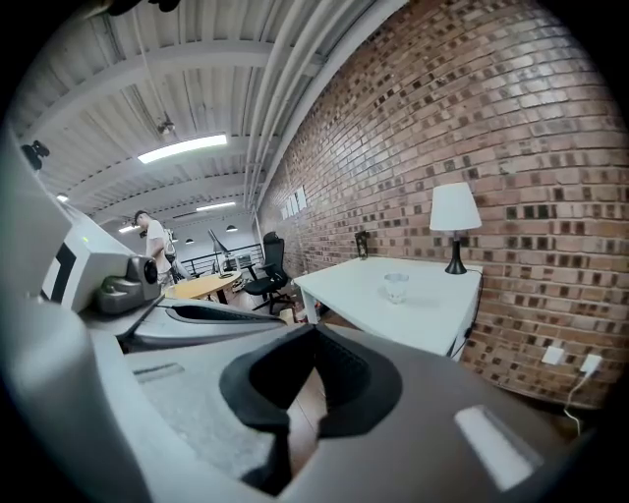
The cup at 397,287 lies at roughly 399 mm from the camera.
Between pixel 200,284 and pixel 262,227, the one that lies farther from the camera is pixel 262,227.
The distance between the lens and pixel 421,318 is 330 mm.
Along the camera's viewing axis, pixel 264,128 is 1661 mm out.
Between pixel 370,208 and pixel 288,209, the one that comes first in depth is pixel 370,208.
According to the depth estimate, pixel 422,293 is 448 mm from the camera.
